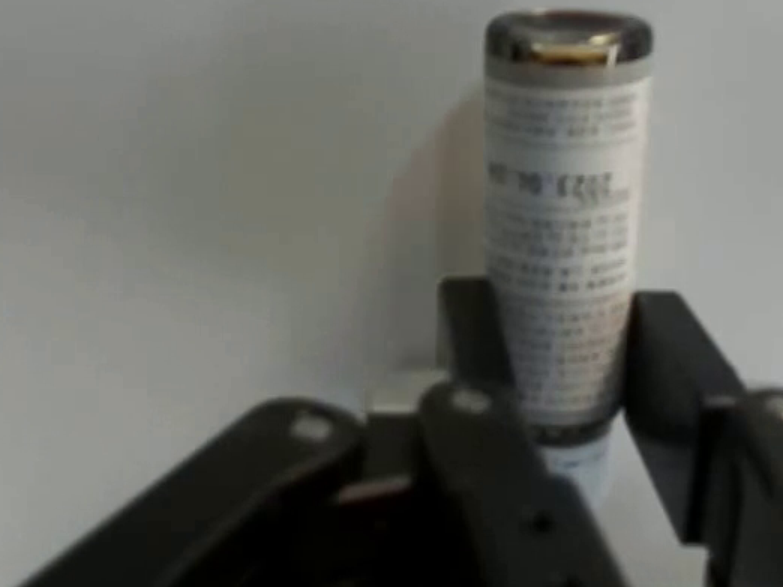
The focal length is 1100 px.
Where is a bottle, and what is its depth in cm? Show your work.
Position in the image: (566, 203)
Edges: (484, 226), (637, 235)
Span in the image = sqrt((637 - 484)**2 + (235 - 226)**2) = 153 px
Real span ~ 2.2 cm
Depth = focal length * real span / span in the image = 1100 * 2.2 / 153 = 15.8 cm
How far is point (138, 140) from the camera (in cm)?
18.9
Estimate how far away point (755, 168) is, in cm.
17.9
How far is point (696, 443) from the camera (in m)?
0.136
